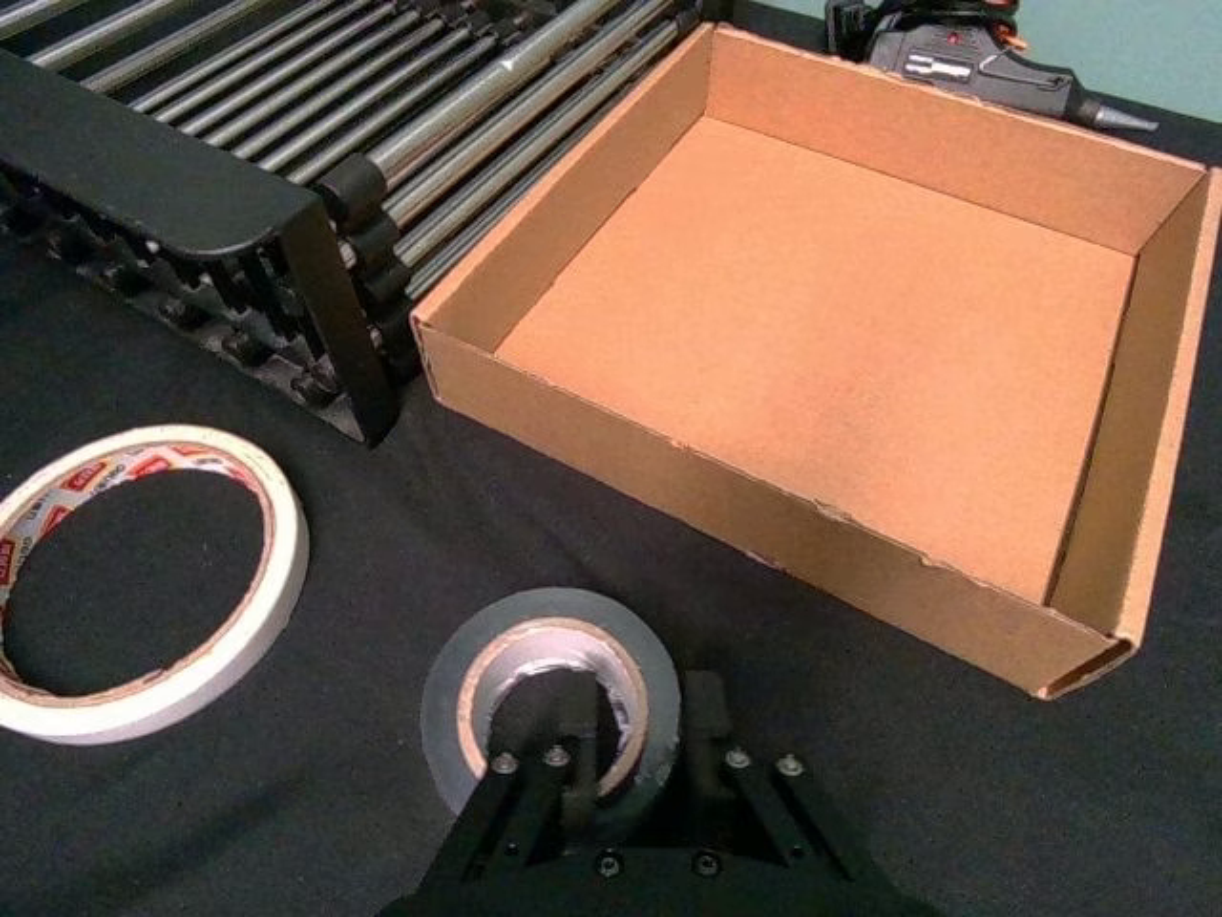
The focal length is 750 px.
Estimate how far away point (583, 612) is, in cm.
18.9
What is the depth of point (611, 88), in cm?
27.6
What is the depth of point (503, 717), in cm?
18.6
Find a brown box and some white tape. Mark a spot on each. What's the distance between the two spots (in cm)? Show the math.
Brown box: at (854, 316), depth ≈ 26.9 cm
White tape: at (128, 711), depth ≈ 18.0 cm
Gap across the image ≈ 23.3 cm
Depth gap = 26.9 − 18.0 = 8.9 cm
Distance = √(gap across the image² + depth gap²) = √(23.3² + 8.9²) = 24.9 cm
